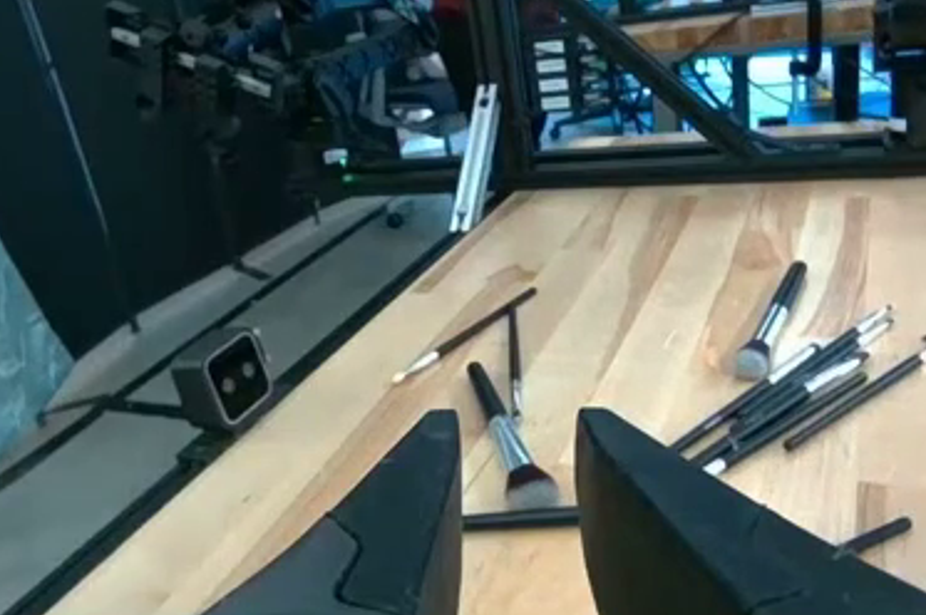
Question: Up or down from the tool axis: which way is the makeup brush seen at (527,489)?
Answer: down

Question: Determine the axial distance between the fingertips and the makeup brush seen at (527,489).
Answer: 21.9 centimeters

